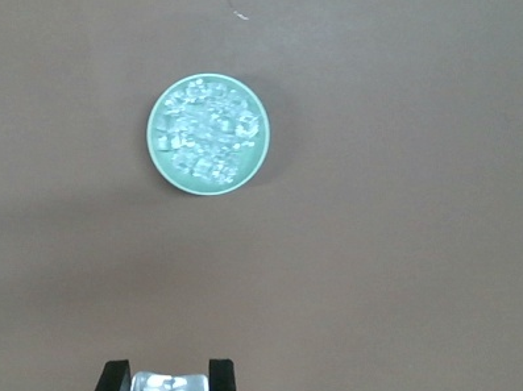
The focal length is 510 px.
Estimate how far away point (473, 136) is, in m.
0.614
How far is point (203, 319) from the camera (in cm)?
66.4
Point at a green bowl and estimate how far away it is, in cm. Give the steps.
Position in the image: (208, 121)
Edge pixels: (148, 134), (269, 134)
Size in the image = 269 - 148 = 121 px
Real size ≈ 13.7 cm
Distance from the camera = focal length · real size / size in the image = 510 · 13.7 / 121 = 57.7 cm
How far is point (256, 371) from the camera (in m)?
0.678
